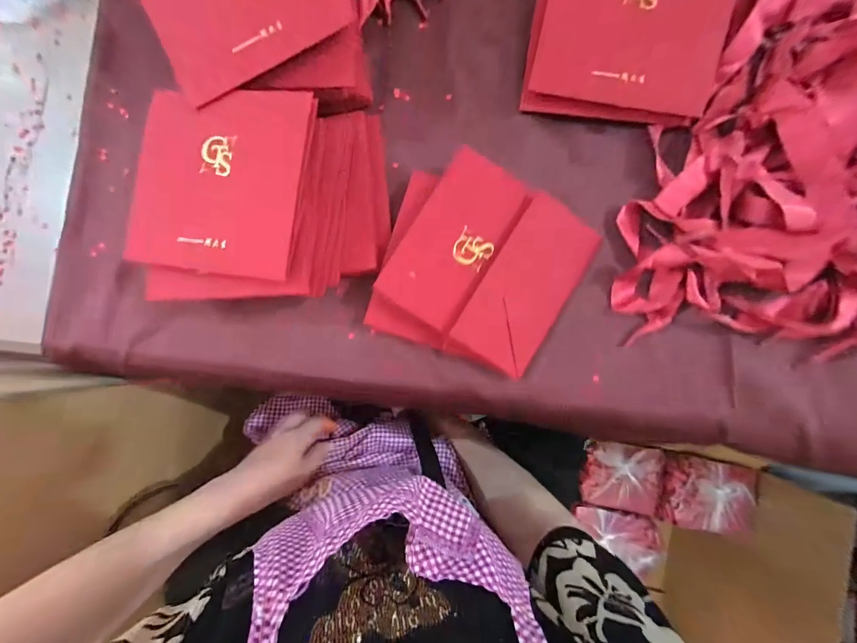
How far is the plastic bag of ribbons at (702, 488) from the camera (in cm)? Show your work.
Endpoints: (662, 487), (756, 502)
True span ≈ 19.2 cm
Span in the image = √((756 − 662)² + (502 − 487)²) = 95 px
Focal length ≈ 360 px
Distance = focal length × true span / span in the image = 360 × 19.2 / 95 = 72.8 cm
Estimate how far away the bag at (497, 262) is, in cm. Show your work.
Endpoints: (481, 154), (375, 330)
True span ≈ 16.6 cm
Span in the image = √((481 − 375)² + (330 − 154)²) = 205 px
Distance = focal length × true span / span in the image = 360 × 16.6 / 205 = 29.2 cm
